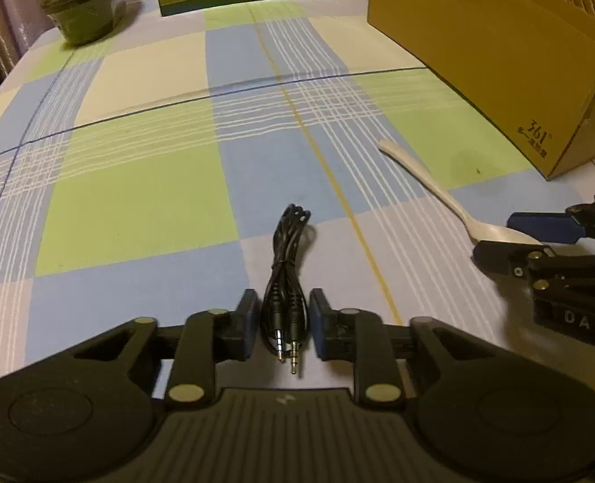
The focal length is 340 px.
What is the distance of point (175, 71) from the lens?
0.31m

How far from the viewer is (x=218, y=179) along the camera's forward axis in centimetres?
22.5

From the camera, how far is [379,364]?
75 millimetres

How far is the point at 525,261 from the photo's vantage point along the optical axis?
0.467 feet

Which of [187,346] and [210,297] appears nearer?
[187,346]

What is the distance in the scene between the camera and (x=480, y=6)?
0.698ft

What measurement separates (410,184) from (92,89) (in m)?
0.35

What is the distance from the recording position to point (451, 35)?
26.7cm

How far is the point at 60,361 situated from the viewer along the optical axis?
61 mm

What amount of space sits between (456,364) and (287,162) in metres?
0.19

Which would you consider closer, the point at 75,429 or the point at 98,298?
the point at 75,429

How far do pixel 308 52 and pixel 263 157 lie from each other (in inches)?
7.23

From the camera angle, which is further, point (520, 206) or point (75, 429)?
point (520, 206)

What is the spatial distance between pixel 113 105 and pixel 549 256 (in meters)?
0.37

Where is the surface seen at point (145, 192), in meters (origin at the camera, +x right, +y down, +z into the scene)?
(-0.106, -0.033, 0.217)

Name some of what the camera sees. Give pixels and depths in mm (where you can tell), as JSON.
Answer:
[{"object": "bundled black cable", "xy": [287, 263]}, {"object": "pale spoon", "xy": [449, 200], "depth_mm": 211}, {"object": "checked tablecloth", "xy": [134, 200], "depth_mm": 214}, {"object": "open cardboard box", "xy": [494, 42], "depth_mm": 220}]

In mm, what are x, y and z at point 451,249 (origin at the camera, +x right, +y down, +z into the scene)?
(95, 6, 193)

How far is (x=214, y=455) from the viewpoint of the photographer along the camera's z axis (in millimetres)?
46
